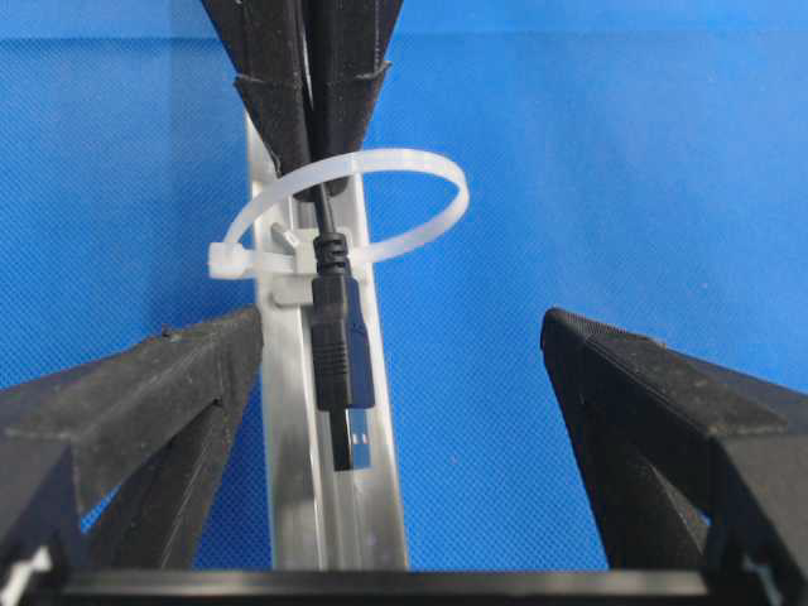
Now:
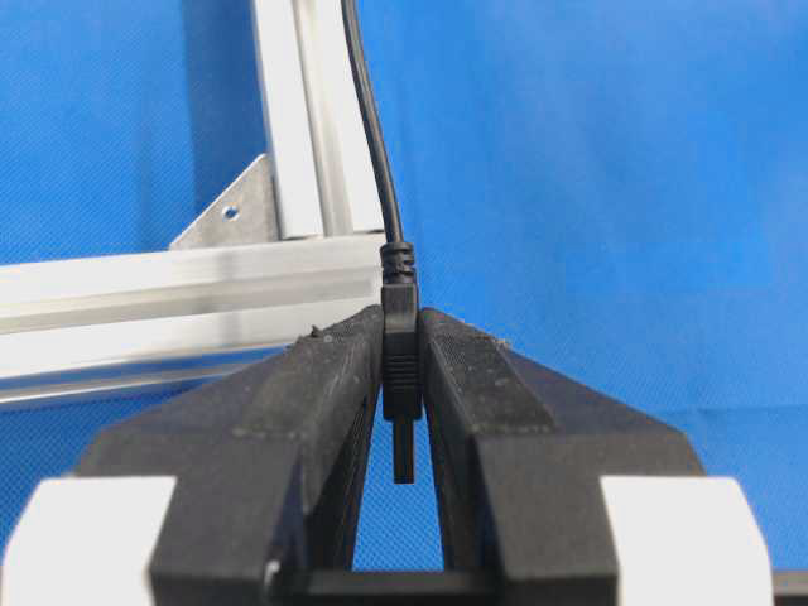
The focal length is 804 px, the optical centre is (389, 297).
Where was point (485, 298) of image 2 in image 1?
out of view
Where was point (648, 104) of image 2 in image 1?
out of view
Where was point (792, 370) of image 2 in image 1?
out of view
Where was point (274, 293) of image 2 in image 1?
out of view
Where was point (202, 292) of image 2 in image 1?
out of view
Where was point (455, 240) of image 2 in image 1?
out of view
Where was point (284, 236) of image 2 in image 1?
out of view
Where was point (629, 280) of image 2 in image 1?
out of view
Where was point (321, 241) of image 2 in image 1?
out of view
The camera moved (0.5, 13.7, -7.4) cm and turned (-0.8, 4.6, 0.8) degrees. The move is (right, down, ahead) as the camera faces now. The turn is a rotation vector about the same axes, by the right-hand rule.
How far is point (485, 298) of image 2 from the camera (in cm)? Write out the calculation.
Same point in image 1: out of view, so can't triangulate
Depth by eye ≈ 24.8 cm
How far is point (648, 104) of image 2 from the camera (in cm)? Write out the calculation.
Same point in image 1: out of view, so can't triangulate
Depth by eye ≈ 28.8 cm
